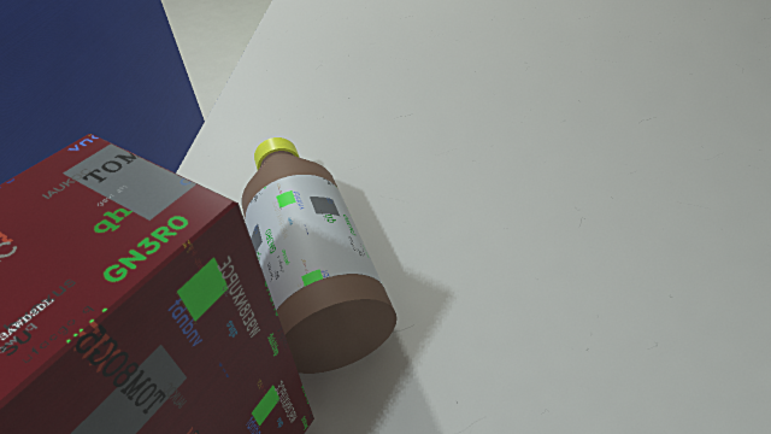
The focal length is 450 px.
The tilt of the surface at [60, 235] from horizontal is 0 deg.
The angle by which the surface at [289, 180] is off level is 1 deg.
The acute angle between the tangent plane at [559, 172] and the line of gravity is 90 deg.
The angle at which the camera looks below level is 46 deg.
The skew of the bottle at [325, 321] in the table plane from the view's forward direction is 20 deg.
